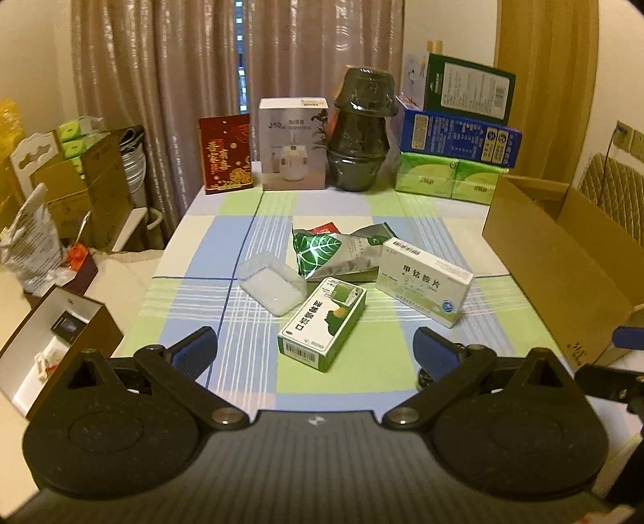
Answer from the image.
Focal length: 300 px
Q1. camera to pixel (195,40) distance pls
Use cm.
A1. 110.0 centimeters

Q2. how far apart pixel (237,19) and pixel (95,245)
Use cm.
A2. 118.9 centimeters

Q3. Tell me how far it is between pixel (195,40) and pixel (143,113). Use cm.
A3. 45.3 centimeters

